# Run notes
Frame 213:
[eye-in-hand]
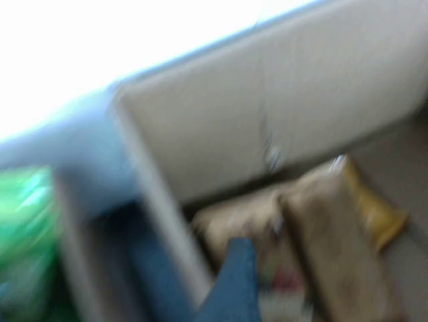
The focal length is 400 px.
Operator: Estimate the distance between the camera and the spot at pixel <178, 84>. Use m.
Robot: 0.217
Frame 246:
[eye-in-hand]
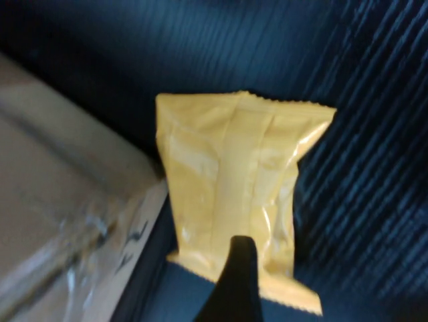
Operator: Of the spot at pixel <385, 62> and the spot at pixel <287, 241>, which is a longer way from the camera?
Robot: spot at pixel <287, 241>
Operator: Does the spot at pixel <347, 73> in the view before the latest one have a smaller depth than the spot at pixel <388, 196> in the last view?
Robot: No.
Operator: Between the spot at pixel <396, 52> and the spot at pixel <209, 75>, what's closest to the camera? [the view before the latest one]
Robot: spot at pixel <209, 75>
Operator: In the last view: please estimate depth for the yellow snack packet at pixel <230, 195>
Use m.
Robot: 0.160
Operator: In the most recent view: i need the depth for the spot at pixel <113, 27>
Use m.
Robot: 0.168
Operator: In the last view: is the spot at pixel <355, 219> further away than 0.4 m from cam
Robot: No.
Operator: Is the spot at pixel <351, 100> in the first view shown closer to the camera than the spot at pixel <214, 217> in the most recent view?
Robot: No.
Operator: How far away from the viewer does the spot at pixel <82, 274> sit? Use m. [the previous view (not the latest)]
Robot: 0.198
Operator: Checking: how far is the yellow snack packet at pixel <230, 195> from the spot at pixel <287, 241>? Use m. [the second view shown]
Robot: 0.029
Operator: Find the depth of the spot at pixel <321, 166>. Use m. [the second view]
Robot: 0.149
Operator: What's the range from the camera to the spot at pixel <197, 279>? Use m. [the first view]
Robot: 0.158
